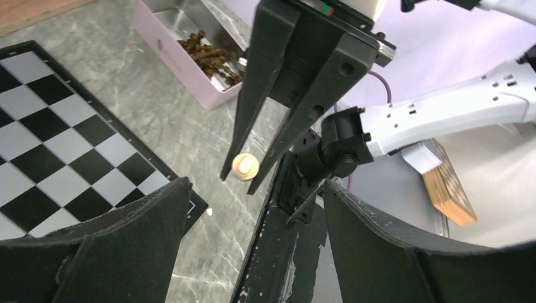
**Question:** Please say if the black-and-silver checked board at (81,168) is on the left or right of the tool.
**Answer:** Left.

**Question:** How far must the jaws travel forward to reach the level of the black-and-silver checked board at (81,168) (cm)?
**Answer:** 8.4 cm.

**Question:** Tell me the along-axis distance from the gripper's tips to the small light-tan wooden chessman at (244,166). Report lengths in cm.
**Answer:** 1.3 cm.

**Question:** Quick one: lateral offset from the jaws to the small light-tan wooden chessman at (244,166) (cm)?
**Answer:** 0.7 cm left.

